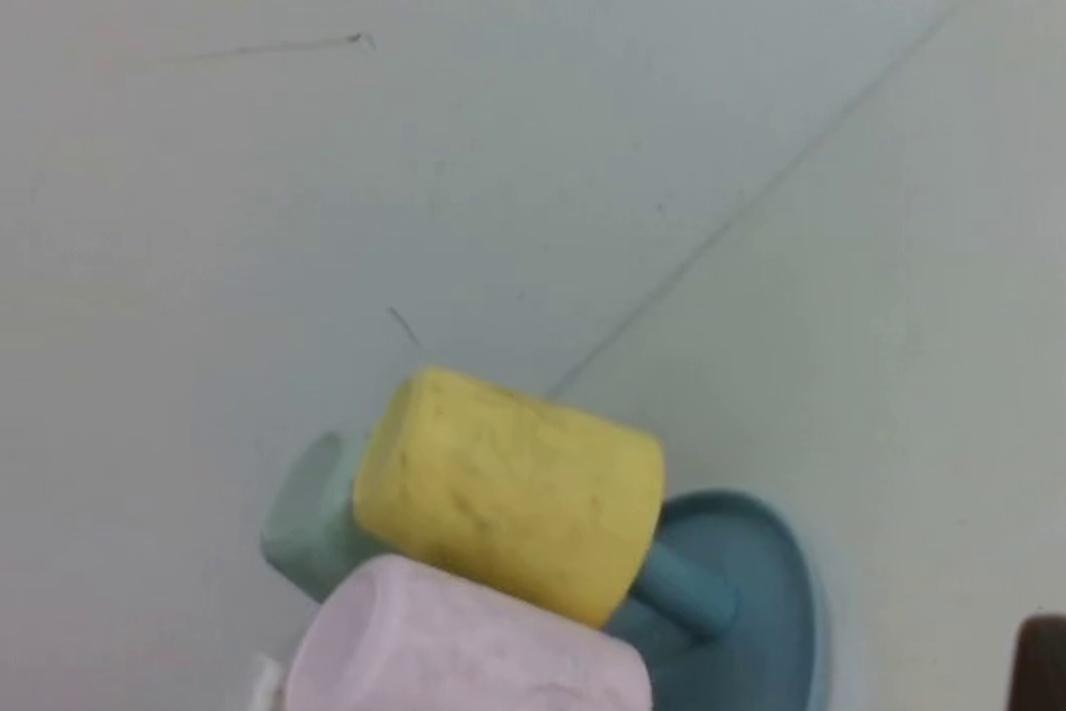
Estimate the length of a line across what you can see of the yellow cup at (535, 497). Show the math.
Real size ≈ 9.5 cm
Opposite edges: (372, 436), (650, 541)
Apparent size = √((650 - 372)² + (541 - 436)²) = 297 px
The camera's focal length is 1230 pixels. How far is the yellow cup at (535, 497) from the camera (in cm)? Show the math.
Depth = focal length · real size / apparent size = 1230 · 9.5 / 297 = 39.3 cm
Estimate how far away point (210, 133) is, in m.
0.57
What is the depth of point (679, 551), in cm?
47.6
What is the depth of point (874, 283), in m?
0.49
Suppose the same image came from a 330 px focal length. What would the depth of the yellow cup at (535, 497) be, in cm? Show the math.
Depth = focal length · real size / apparent size = 330 · 9.5 / 297 = 10.6 cm
